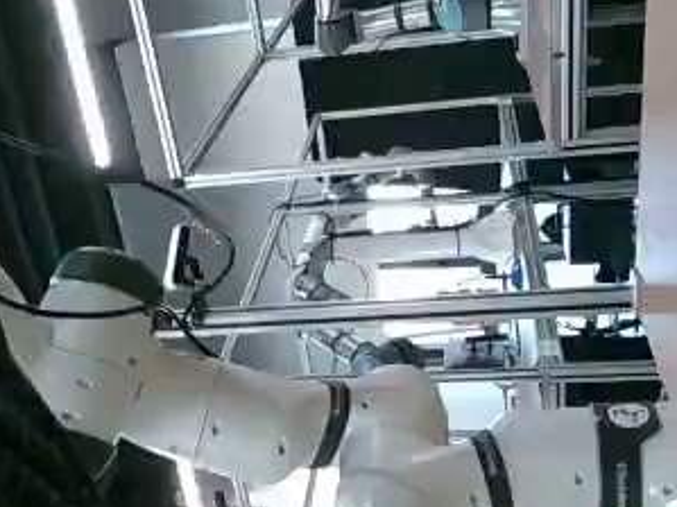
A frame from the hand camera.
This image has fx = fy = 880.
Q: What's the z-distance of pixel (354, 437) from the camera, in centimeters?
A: 78.6
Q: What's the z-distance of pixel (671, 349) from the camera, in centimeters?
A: 122.2
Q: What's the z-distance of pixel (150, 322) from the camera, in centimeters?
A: 68.3
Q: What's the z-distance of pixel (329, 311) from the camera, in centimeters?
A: 167.3
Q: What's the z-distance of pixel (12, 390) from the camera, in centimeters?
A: 19.2
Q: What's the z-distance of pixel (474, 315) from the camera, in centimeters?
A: 158.1
